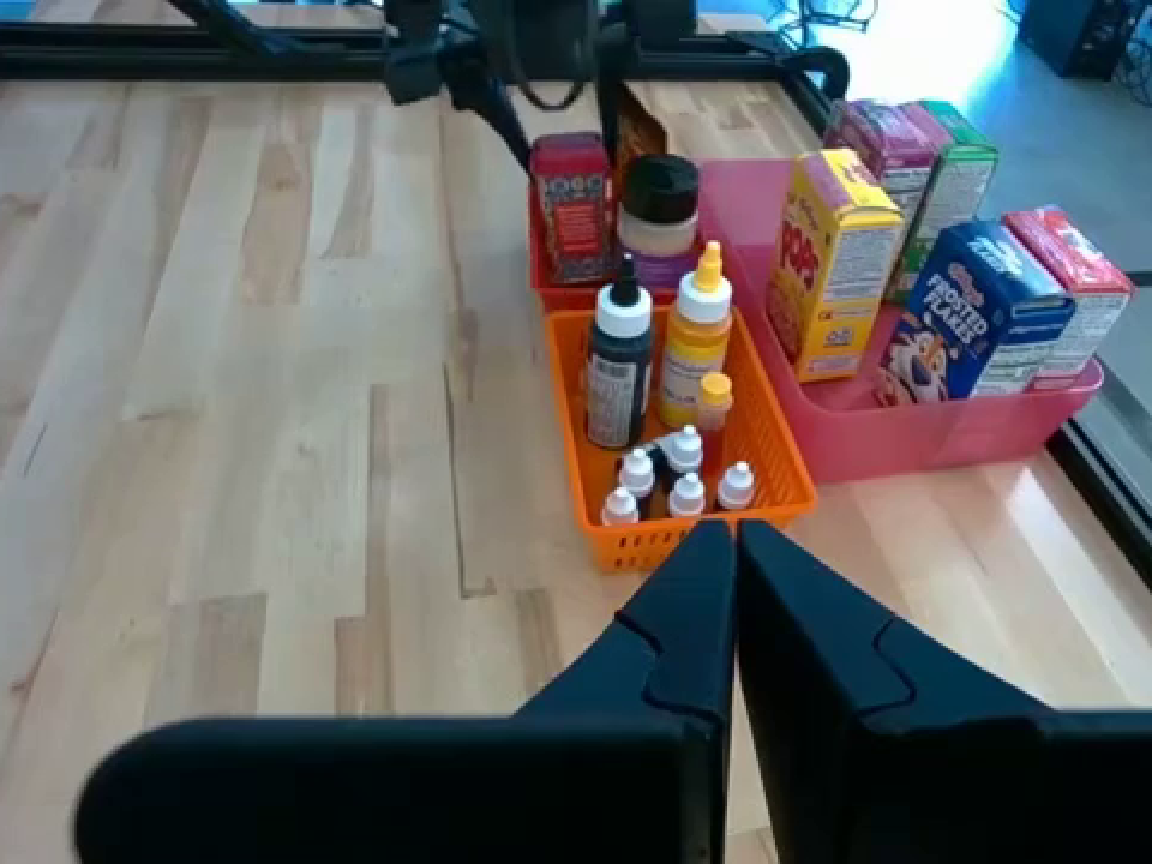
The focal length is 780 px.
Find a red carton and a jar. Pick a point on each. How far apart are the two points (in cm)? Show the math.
Red carton: pixel (1088, 274), depth ≈ 39.9 cm
Jar: pixel (661, 195), depth ≈ 43.7 cm
Offset in the image plane ≈ 22.7 cm
Depth offset = 43.7 − 39.9 = 3.8 cm
Total distance = √(offset in the image plane² + depth offset²) = √(22.7² + 3.8²) = 23.0 cm
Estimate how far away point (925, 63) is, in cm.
308.7
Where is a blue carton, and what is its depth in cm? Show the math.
Pixel: (992, 308)
Edges: (943, 399), (1019, 246)
Span in the image = √((1019 − 943)² + (399 − 246)²) = 171 px
Real span ≈ 8.8 cm
Distance from the camera = focal length × real span / span in the image = 780 × 8.8 / 171 = 40.1 cm
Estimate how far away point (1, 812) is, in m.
0.295
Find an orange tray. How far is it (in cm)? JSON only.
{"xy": [634, 548], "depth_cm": 37.2}
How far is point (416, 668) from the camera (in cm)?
35.1
